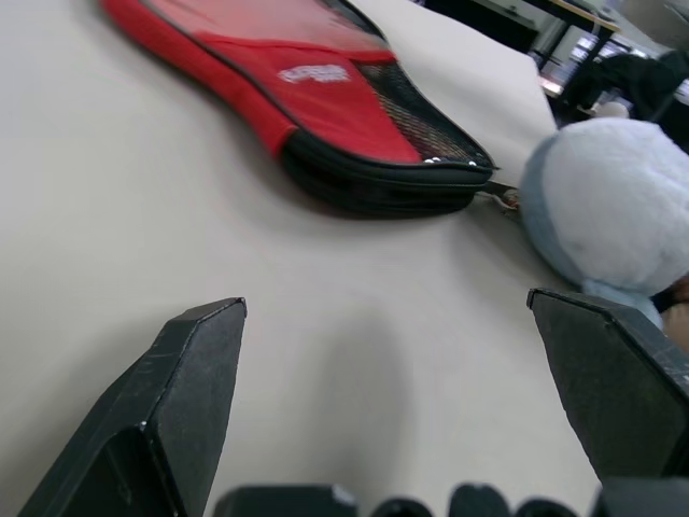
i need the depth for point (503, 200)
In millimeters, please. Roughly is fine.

230 millimetres.

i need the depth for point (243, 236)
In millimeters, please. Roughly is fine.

150 millimetres.

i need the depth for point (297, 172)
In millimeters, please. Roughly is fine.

167 millimetres.

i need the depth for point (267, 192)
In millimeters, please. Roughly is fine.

170 millimetres.

